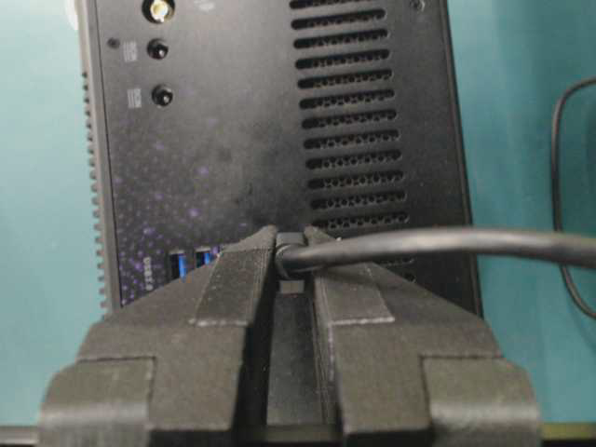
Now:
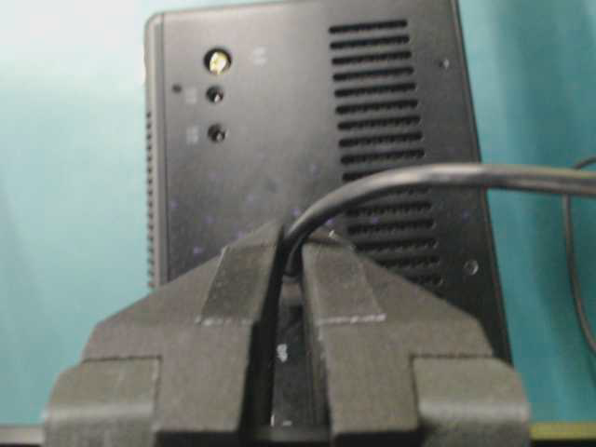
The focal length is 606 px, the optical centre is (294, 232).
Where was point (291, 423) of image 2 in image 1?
hidden
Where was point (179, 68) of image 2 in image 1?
[114, 16]
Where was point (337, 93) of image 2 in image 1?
[297, 44]
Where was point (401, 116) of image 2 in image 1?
[370, 70]
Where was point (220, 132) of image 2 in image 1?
[166, 93]
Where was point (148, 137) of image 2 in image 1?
[86, 100]
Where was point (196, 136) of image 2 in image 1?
[138, 99]
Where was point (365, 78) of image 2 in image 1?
[329, 25]
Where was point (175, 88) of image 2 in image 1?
[112, 42]
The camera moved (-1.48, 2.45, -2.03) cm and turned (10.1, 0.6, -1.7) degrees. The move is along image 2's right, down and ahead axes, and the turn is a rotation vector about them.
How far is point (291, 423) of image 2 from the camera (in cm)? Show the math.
Same point in image 1: hidden, so can't triangulate
Depth ~ 19.2 cm
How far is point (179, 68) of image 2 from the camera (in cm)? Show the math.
Same point in image 1: (114, 16)
Lens distortion: small
With the camera's turn undone = (114, 16) rotated by (-10.1, -0.6, 1.7) degrees = (120, 125)
Shift in x = 120 - 179 = -59 px
Pixels from centre = 120 - 294 = -174 px
Depth = (focal length * move right - pixels from centre * move ahead) / shift = (606 * (-1.48) - (-174) * (-2.03)) / (-59) = (-896.88 - 353.22) / (-59) = -1250.1 / (-59) = 21.2 cm
